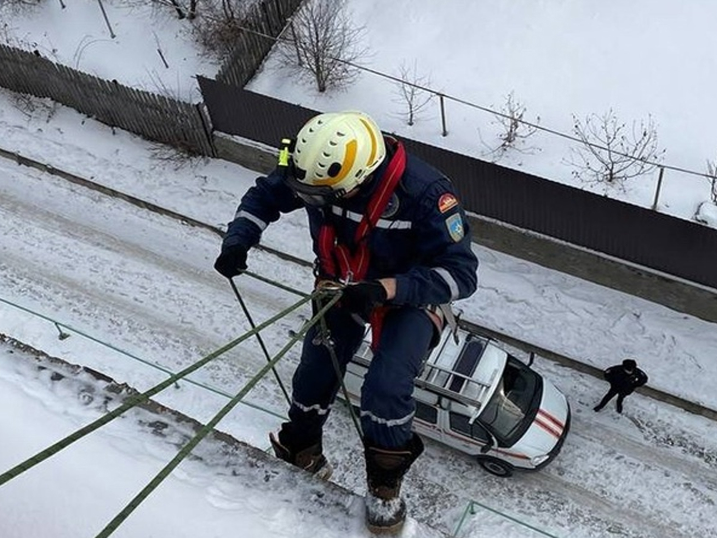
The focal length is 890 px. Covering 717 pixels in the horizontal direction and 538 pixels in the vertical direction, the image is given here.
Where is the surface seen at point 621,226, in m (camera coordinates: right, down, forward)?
(3.56, -0.58, 11.92)

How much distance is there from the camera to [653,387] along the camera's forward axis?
11.7m

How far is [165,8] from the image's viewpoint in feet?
52.5

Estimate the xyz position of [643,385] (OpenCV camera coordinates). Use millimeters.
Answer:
(3729, 1527, 11517)

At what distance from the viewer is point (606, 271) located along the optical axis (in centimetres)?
1250

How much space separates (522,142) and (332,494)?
29.7ft

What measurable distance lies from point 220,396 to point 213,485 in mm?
6458

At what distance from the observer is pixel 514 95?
1377cm

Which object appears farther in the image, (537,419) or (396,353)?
(537,419)

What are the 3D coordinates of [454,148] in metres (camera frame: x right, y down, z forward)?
(1.45, -1.81, 13.36)

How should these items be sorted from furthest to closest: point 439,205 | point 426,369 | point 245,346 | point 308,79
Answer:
point 308,79
point 245,346
point 426,369
point 439,205

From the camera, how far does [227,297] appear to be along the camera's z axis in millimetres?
12939

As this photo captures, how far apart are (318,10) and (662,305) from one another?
7390mm

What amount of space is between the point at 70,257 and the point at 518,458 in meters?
7.38

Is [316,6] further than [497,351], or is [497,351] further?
[316,6]

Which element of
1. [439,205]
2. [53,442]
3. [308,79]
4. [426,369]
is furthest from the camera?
[308,79]

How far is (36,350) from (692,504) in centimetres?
819

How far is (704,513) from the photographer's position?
1068cm

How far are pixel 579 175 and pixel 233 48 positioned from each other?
604 cm

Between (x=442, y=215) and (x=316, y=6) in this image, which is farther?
(x=316, y=6)

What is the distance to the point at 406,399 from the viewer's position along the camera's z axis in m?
6.28

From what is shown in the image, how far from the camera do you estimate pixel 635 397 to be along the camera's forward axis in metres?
11.7

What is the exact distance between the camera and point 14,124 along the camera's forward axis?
1544cm
